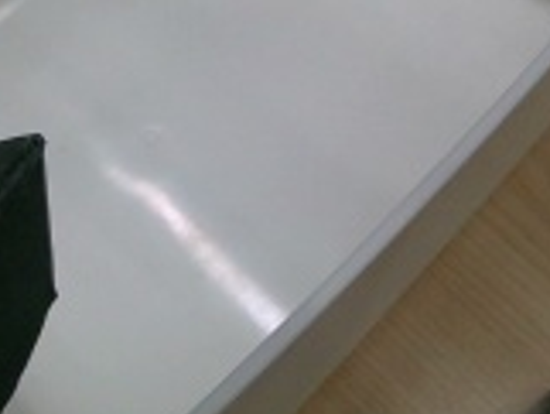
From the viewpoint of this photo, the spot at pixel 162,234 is 22 centimeters away.
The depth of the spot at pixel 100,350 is 20 centimeters.
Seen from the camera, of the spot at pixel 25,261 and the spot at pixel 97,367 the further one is the spot at pixel 97,367.
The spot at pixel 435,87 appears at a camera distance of 24 centimeters.
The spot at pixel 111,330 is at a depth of 21 centimeters.
